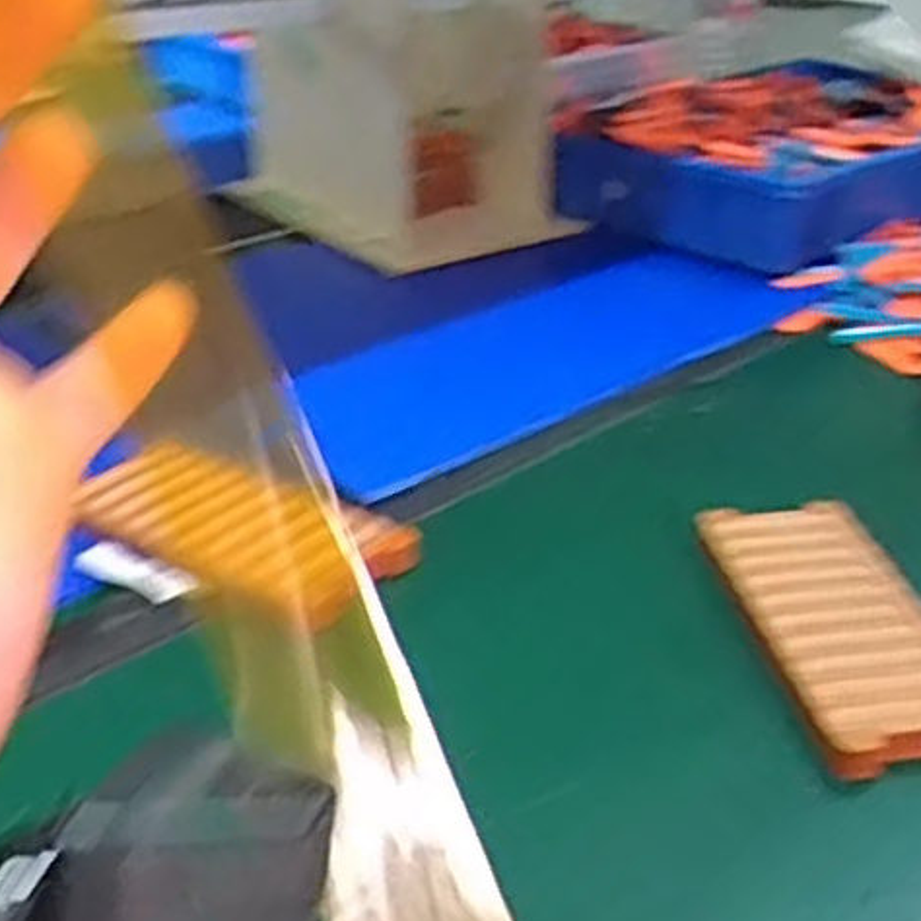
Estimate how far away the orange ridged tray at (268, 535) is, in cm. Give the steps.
Edges: (100, 472), (391, 577)
Physical size ≈ 14.7 cm
Apparent size = √((391 - 100)² + (577 - 472)²) = 309 px
Focal length ≈ 1220 px
Distance = focal length · physical size / apparent size = 1220 · 14.7 / 309 = 58.0 cm
